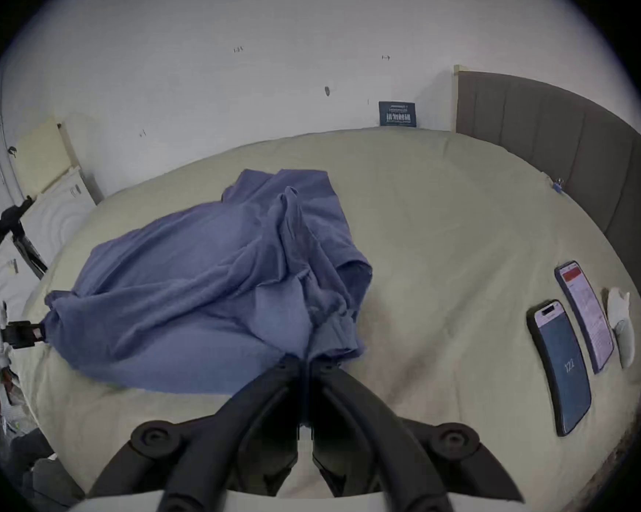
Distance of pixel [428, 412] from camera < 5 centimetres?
no
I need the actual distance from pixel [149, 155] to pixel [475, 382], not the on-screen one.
roughly 1418 millimetres
